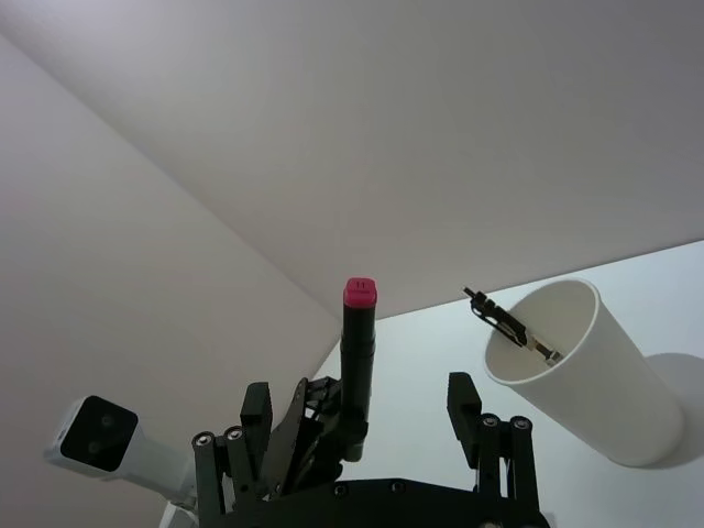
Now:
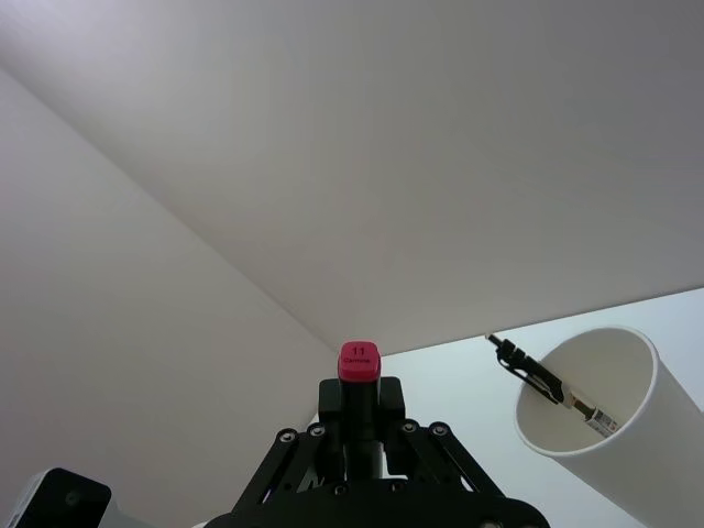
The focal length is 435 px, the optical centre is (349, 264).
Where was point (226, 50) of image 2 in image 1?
[225, 23]
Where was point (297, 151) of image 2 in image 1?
[294, 122]
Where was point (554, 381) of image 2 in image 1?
[519, 326]
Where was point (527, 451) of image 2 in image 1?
[501, 396]
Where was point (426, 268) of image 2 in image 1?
[415, 235]
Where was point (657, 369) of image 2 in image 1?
[598, 309]
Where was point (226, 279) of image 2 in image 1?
[225, 247]
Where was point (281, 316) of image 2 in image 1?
[278, 282]
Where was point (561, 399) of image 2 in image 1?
[525, 343]
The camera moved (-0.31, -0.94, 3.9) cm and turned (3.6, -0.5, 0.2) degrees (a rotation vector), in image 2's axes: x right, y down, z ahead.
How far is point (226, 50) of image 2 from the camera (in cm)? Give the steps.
Match in image 1: (225, 23)
Lens distortion: small
Corrected for the turn = (225, 23) rotated by (-3.6, 0.5, -0.2) degrees = (232, 58)
Parallax in y = 58 - 50 = 8 px, too small to triangulate
Depth by eye ≈ 47.6 cm
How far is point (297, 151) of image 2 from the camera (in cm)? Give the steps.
Match in image 1: (294, 122)
Lens distortion: small
Corrected for the turn = (294, 122) rotated by (-3.6, 0.5, -0.2) degrees = (298, 152)
Parallax in x = 298 - 297 = 1 px, too small to triangulate
Depth by eye ≈ 53.8 cm
